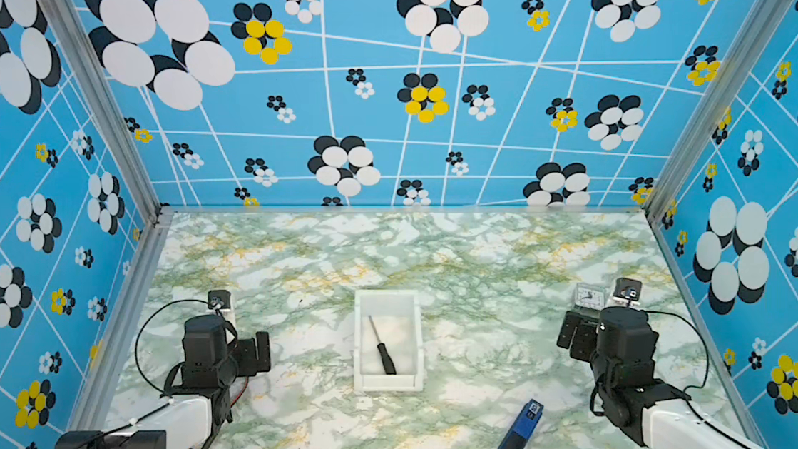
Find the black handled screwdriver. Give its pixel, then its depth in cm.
(389, 365), 96.1 cm
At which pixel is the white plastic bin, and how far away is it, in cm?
(396, 314), 106.3 cm
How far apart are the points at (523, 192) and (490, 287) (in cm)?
28.1
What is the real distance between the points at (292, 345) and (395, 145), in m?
0.478
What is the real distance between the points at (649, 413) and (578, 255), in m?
0.576
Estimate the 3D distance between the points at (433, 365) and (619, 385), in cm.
35.7
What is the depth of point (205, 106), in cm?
106.5
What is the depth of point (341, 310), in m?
1.052
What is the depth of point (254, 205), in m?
1.262
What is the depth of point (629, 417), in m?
0.648
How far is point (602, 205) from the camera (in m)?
1.249
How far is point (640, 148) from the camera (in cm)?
113.1
